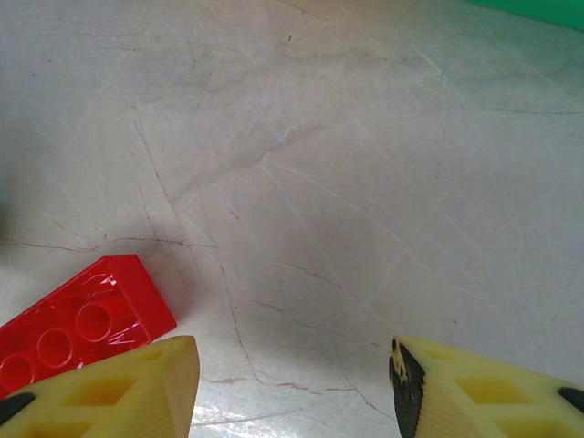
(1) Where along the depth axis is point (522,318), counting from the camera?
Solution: Its depth is about 12.1 cm.
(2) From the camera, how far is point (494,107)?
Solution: It's roughly 12.7 cm from the lens.
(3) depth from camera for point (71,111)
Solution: Point (71,111) sits about 14.6 cm away.
